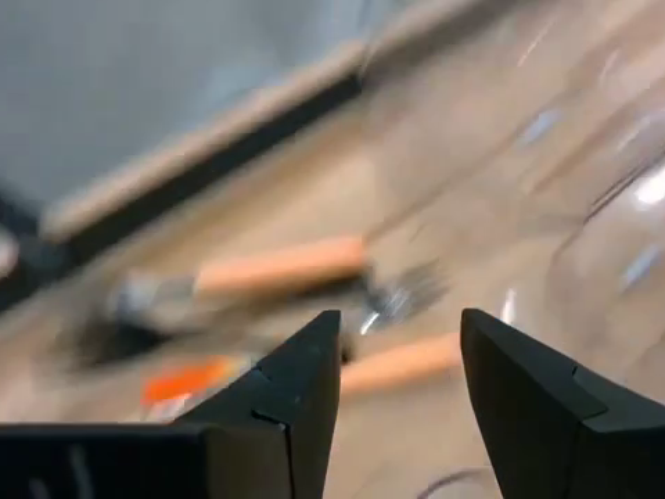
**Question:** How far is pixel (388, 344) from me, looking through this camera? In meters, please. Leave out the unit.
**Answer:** 0.299

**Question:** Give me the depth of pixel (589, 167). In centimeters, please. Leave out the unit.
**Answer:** 34.0

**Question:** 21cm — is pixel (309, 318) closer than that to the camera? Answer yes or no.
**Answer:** No

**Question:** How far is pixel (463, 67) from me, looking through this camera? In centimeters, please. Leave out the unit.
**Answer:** 35.4

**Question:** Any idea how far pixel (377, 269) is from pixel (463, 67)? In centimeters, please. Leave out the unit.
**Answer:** 18.2

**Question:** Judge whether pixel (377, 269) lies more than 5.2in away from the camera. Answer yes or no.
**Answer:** Yes

